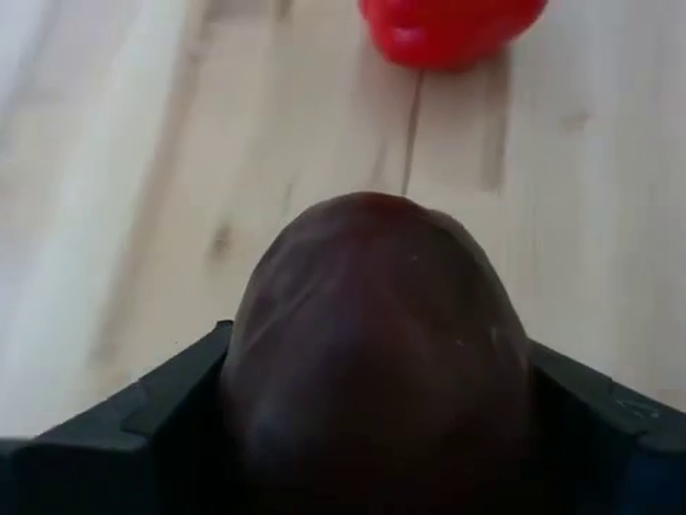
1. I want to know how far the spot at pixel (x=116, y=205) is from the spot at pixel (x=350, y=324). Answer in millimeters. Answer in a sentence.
The spot at pixel (x=116, y=205) and the spot at pixel (x=350, y=324) sit about 202 mm from each other.
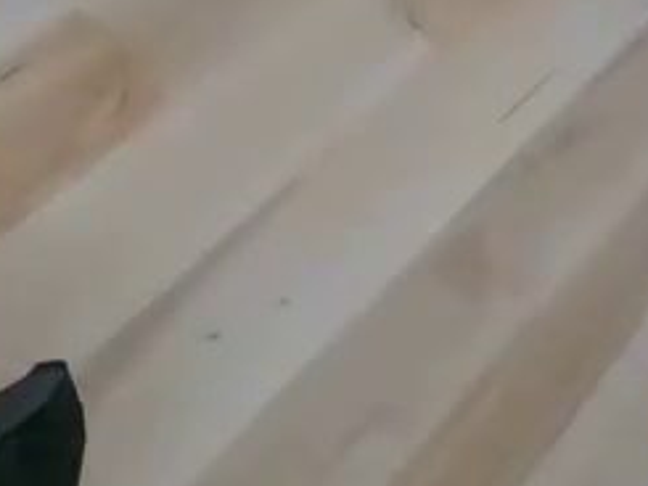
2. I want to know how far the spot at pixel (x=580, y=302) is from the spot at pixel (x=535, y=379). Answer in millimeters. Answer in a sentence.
The spot at pixel (x=580, y=302) and the spot at pixel (x=535, y=379) sit about 34 mm from each other.
